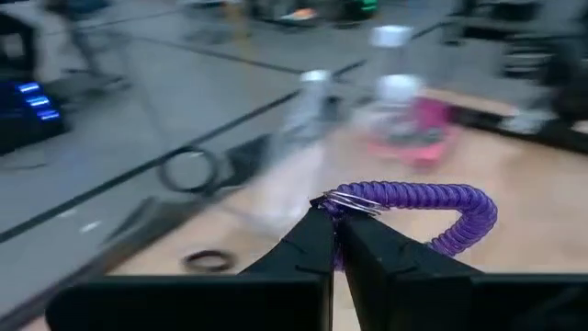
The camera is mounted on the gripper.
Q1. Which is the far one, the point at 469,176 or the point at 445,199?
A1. the point at 469,176

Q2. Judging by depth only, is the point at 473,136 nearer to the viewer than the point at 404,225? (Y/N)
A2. N

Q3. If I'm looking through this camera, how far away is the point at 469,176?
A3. ~561mm

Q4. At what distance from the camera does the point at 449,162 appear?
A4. ~590mm

